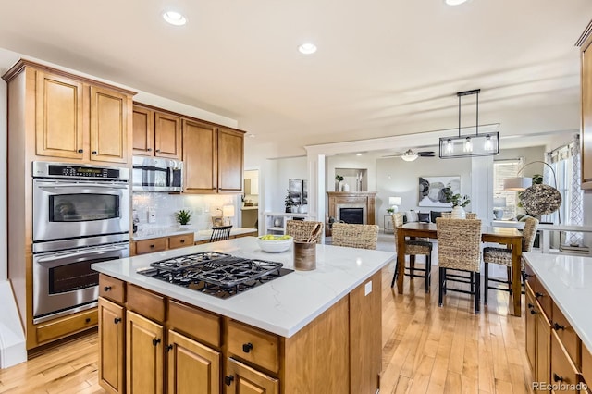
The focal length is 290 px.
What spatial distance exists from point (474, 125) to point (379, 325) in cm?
390

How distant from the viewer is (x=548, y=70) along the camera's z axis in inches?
116

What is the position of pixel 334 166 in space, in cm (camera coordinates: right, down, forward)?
(128, -103, 966)

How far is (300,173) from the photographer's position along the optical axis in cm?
905

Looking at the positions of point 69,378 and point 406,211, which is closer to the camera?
point 69,378

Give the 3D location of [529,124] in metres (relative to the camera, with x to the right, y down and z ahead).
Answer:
(3.36, -1.04, 4.18)

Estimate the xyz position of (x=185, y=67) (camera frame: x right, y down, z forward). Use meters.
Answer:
(-1.11, -1.30, 2.92)

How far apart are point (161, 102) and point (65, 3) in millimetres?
1945

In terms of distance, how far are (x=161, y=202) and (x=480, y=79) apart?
13.5 feet

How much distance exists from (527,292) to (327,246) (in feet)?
4.92

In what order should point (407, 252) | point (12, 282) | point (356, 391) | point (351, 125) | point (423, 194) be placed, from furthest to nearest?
1. point (423, 194)
2. point (351, 125)
3. point (407, 252)
4. point (12, 282)
5. point (356, 391)

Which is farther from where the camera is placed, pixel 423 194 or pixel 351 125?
pixel 423 194

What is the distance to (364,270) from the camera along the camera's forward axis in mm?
1694

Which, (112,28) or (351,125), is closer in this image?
(112,28)

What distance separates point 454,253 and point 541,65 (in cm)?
211

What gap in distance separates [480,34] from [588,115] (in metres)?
1.00

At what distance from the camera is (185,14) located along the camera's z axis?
205 cm

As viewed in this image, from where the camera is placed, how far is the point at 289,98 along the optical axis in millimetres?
3875

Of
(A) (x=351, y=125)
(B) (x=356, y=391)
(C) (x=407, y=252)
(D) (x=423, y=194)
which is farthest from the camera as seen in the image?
(D) (x=423, y=194)

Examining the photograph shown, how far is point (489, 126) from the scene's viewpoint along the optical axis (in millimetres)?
4379

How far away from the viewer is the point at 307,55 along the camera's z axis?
104 inches

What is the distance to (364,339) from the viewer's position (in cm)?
171

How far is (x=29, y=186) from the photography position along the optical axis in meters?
2.31
